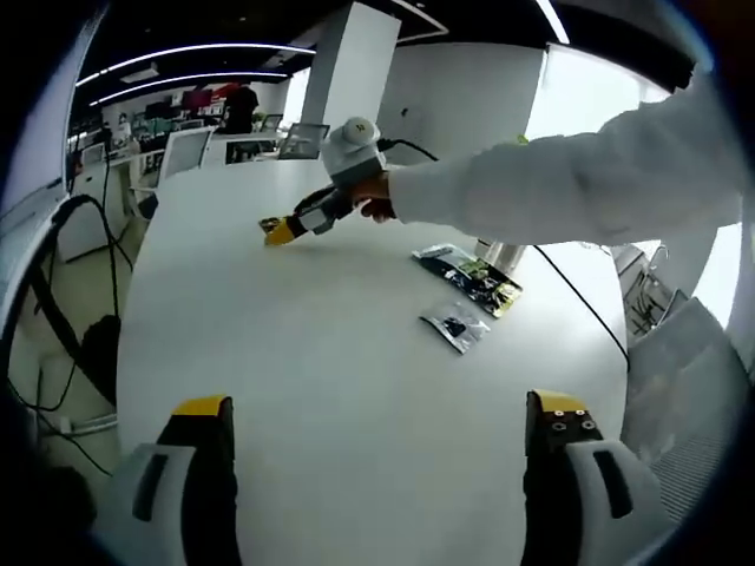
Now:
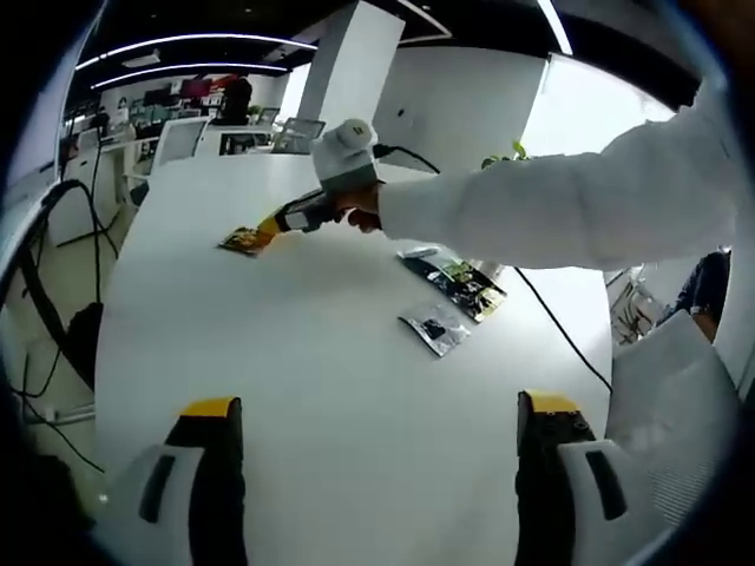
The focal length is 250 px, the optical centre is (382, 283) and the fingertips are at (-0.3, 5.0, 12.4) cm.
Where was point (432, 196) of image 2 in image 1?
[438, 178]
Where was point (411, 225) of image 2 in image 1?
[421, 207]
